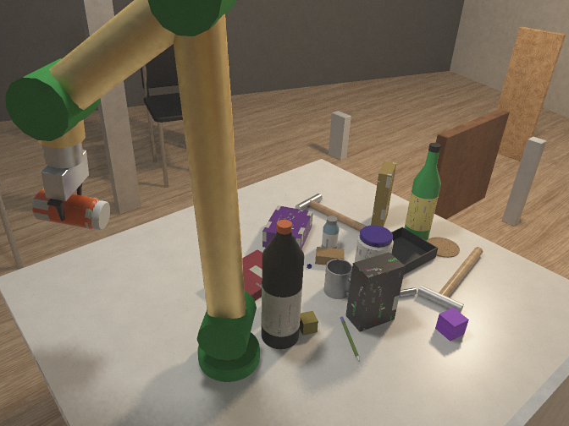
In terms of distance to the camera, which is greater: the point at column 458, row 308 or the box at column 383, row 193?
The box at column 383, row 193 is more distant.
distance the bottle at column 424, row 195 and the box at column 383, row 193
(in feet)
The distance is about 0.4 ft.
Tell me whether the bottle at column 424, row 195 is closer to the camera than the point at column 200, row 364. Yes or no?
No.
The point at column 294, row 221 closer than 2.5 ft to the lens? Yes or no?
No.
How far is the point at column 531, row 414 away from the point at column 452, row 332? (in feet)
Looks like 1.0 ft.
hey which is further back, the point at column 443, row 182 or the point at column 452, row 332
The point at column 443, row 182, it's more distant.
Quick one: depth of the point at column 177, row 111? (in feet)
Maybe 9.4 ft.
